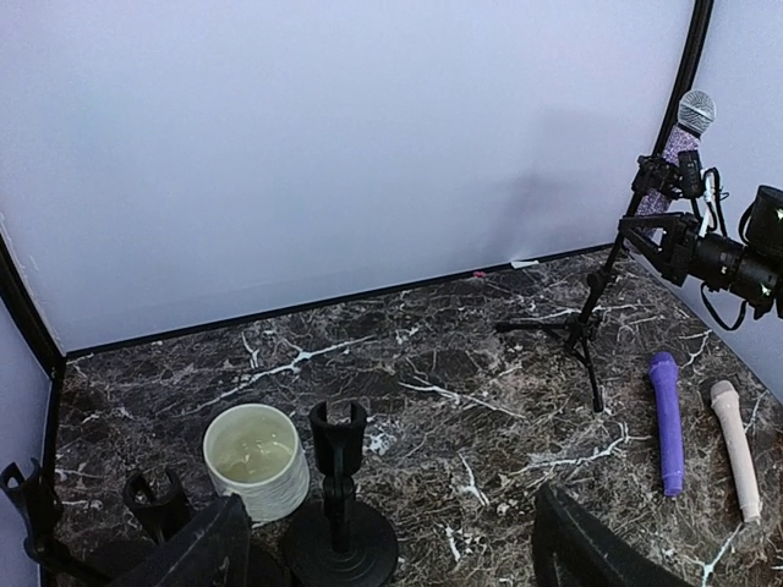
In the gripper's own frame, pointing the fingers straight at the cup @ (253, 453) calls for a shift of 13 centimetres to the left and 22 centimetres down.
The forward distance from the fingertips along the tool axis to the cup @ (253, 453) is 23 centimetres.
